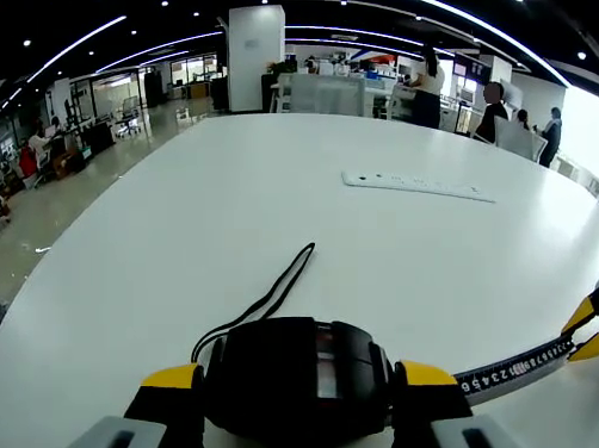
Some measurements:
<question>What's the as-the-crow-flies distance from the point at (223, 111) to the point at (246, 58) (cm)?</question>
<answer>approximately 125.0cm</answer>
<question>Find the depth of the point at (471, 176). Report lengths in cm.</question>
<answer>approximately 45.5cm</answer>
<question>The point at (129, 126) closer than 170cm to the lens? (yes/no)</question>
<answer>no</answer>
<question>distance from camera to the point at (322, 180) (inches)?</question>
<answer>approximately 14.8in</answer>
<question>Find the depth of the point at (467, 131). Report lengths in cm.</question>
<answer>approximately 295.0cm</answer>
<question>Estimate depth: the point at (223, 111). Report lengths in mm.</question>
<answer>approximately 4854mm</answer>
